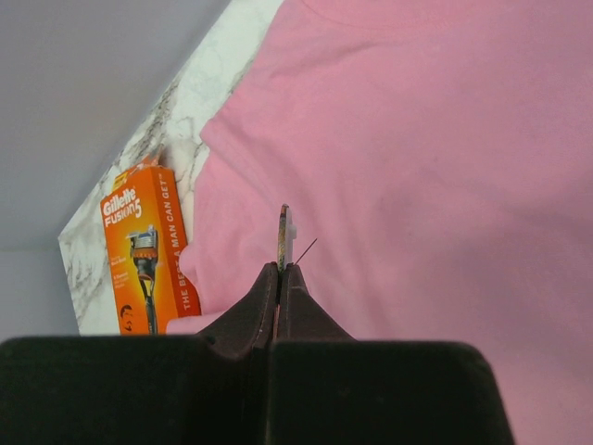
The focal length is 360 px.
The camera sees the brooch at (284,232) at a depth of 13.8 centimetres.
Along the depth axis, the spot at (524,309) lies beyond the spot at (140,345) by 14.1 centimetres.
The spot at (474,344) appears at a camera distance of 18.8 centimetres.
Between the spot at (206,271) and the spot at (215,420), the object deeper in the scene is the spot at (206,271).
